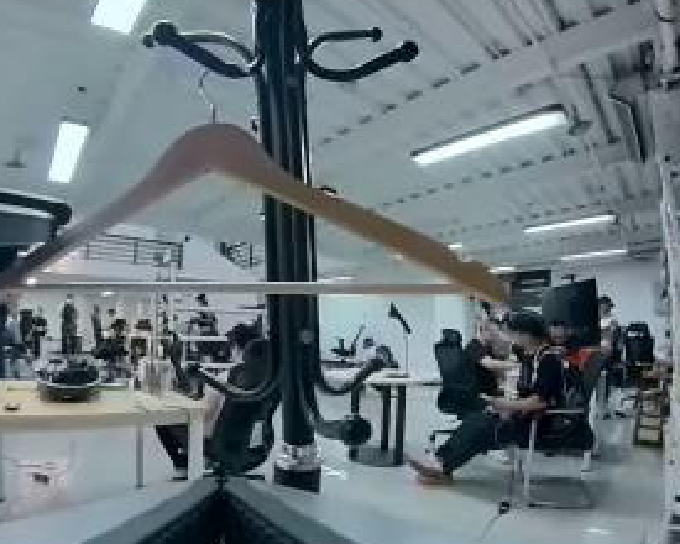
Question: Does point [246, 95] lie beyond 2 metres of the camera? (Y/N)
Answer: Y

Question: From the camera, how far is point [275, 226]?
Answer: ~0.35 metres

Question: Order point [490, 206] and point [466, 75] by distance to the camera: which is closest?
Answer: point [466, 75]

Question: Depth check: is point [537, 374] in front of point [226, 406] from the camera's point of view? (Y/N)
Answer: N

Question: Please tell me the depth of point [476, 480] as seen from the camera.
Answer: ~2.72 metres

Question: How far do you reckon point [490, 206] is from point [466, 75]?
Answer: ~2.84 metres

